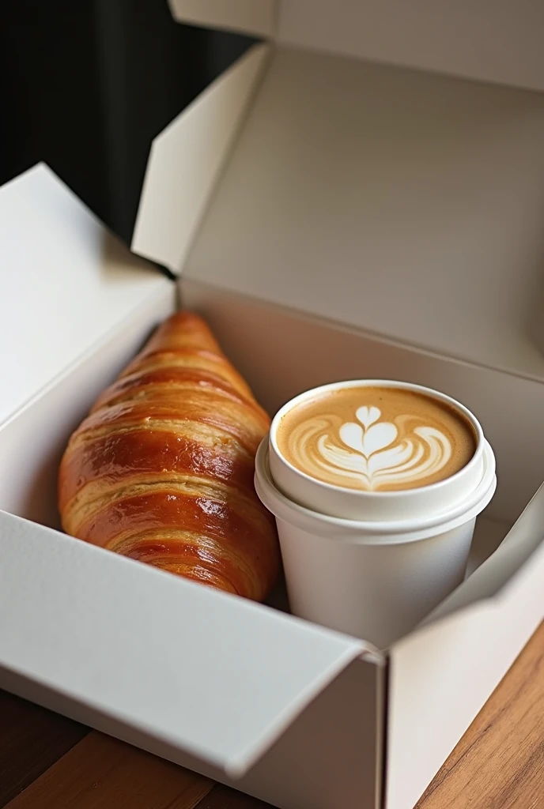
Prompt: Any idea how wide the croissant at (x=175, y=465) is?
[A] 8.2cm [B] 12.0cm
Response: A

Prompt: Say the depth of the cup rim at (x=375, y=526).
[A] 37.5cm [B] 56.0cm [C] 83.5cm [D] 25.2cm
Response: B

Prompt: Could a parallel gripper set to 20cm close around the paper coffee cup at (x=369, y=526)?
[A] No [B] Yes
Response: B

